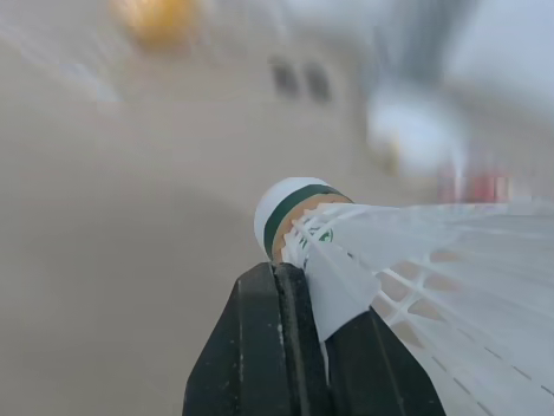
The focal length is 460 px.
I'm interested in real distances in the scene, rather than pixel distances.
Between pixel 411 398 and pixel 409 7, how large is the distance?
14.25 inches

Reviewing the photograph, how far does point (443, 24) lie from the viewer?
375 mm

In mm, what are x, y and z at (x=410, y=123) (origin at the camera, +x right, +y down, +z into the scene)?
(92, -58, 330)

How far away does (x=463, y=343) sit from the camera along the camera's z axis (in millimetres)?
108

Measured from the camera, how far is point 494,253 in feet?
0.363

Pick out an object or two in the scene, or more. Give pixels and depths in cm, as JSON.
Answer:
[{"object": "green-banded cork", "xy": [293, 205], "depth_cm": 11.4}, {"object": "white shuttlecock", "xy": [427, 281], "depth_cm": 11.1}]

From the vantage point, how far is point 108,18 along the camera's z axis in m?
0.336

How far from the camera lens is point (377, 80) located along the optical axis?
39.5cm

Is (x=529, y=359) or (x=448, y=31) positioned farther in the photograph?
(x=448, y=31)

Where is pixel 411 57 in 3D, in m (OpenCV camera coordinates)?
(0.107, -0.120, 0.383)

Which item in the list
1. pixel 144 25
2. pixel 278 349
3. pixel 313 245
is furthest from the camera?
pixel 144 25

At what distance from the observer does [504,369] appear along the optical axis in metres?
0.106

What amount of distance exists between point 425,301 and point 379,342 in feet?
0.168

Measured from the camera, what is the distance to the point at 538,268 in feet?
0.353

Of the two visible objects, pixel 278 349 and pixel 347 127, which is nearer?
pixel 278 349

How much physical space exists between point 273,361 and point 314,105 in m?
0.315

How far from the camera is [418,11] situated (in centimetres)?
36.4

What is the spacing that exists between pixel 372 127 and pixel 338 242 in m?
0.260
